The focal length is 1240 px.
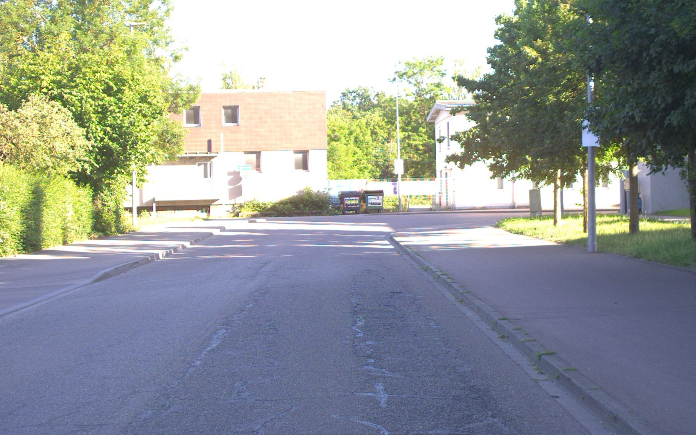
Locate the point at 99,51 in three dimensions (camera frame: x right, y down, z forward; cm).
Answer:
(-1048, -684, 5286)

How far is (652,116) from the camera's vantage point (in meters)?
18.7

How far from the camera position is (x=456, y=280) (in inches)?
824

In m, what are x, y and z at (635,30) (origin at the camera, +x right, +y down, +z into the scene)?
(4.14, -2.59, 17.75)

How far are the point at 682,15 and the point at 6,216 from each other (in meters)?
18.7

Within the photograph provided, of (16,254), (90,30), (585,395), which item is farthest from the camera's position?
(90,30)

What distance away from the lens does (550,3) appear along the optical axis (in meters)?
34.8

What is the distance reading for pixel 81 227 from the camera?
38.7 meters

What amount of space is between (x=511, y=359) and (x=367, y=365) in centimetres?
146

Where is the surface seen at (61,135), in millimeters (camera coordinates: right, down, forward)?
(-7718, -2086, 33717)

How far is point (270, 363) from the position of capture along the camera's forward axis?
37.6 feet

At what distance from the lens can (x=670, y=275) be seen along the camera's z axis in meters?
19.8

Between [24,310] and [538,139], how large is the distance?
14.5m

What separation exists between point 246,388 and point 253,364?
4.64 ft

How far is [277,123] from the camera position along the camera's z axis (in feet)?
249

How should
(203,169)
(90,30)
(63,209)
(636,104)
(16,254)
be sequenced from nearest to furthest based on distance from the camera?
(636,104)
(16,254)
(63,209)
(90,30)
(203,169)

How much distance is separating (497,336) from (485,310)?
2353 millimetres

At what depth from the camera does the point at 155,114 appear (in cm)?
4540

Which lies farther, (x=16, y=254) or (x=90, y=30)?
(x=90, y=30)

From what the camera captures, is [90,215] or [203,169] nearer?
[90,215]

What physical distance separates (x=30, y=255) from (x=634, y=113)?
17.3 m

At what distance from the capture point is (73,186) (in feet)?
122

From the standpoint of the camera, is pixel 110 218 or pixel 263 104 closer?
pixel 110 218
